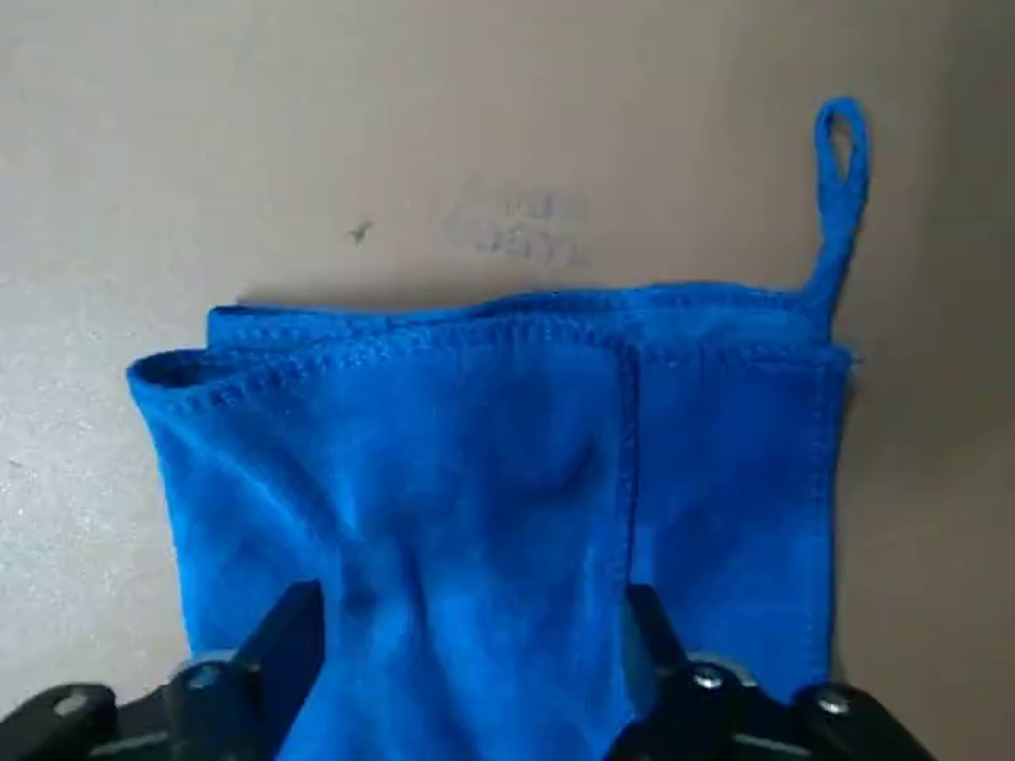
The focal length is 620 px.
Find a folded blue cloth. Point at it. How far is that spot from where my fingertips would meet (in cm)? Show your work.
Where the fingertips would meet: pixel (475, 598), depth ~ 15.6 cm
Folded blue cloth: pixel (474, 478), depth ~ 14.6 cm
Forward = object depth - fingertip depth = 14.6 - 15.6 = -1.0 cm
Right of the fingertips ~ 0.0 cm
Down from the fingertips ~ -3.2 cm
Straight-line distance = sqrt(forward**2 + right**2 + down**2) = sqrt((-1.0)**2 + 0.0**2 + (-3.2)**2) = 3.4 cm
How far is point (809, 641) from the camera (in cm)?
16.6
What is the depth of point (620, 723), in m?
0.165
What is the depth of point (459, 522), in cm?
14.9
